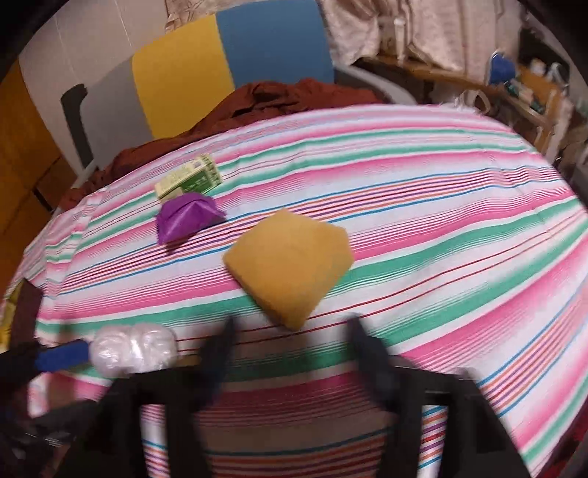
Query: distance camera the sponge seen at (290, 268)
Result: The distance from the camera to the sponge seen at (290, 268) is 12.7 cm.
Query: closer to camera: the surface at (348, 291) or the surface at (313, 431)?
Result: Of the surface at (348, 291) and the surface at (313, 431), the camera is closer to the surface at (313, 431).
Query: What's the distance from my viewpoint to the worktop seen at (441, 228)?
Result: Seen from the camera, the worktop seen at (441, 228) lies at a depth of 14.9 cm.
